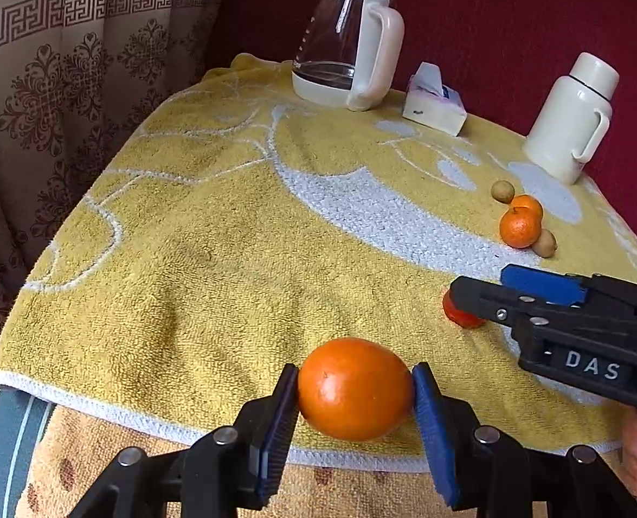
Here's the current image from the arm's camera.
Measured from the camera, the farther of the orange located at x=355, y=388 and the yellow towel located at x=208, y=265 is the yellow towel.
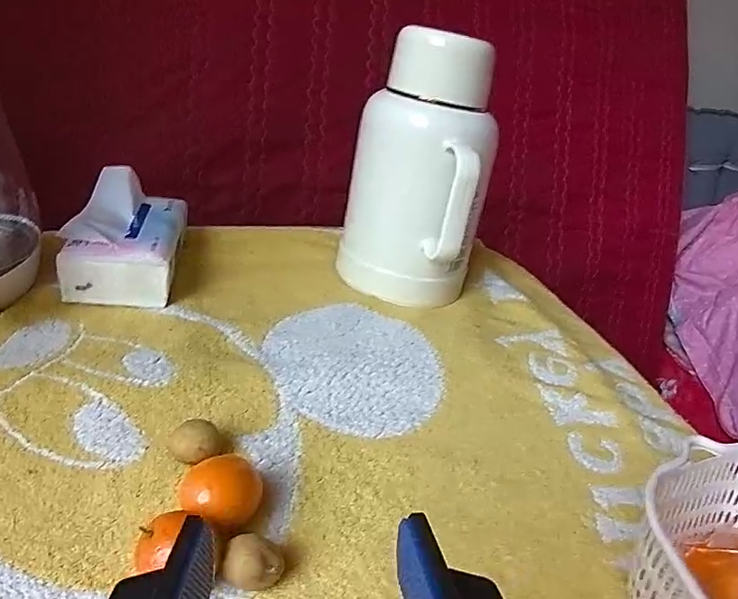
Measured from the camera, the farther of the bagged orange located at x=732, y=578 and the white thermos located at x=420, y=172 is the white thermos.
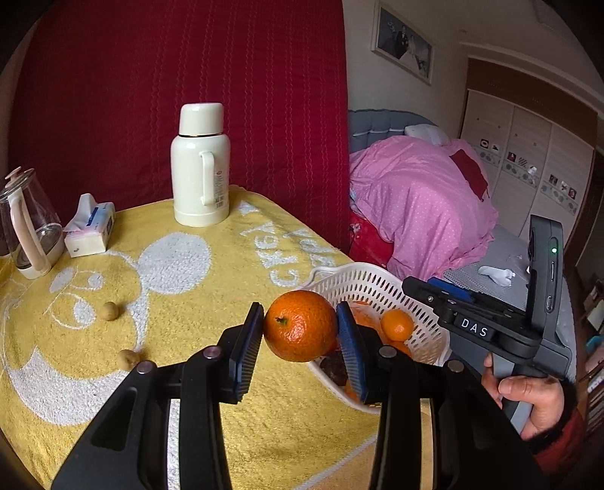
Measured from the camera, the farther of the orange located at x=300, y=330 and the yellow towel located at x=211, y=294 is the yellow towel.
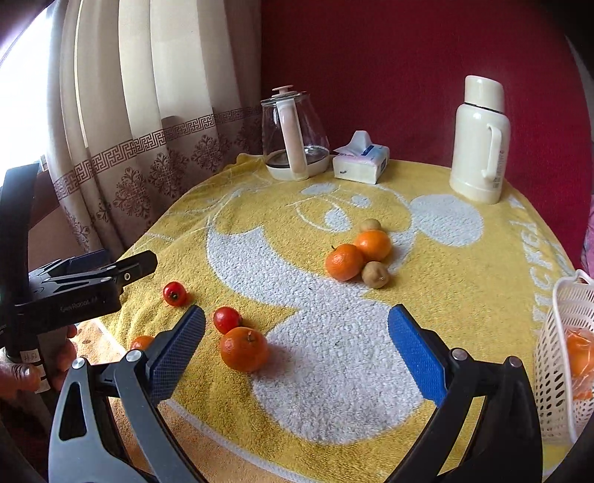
Measured from the camera, the farther of the surface at x=301, y=394 and the tabletop located at x=463, y=260 is the tabletop located at x=463, y=260.
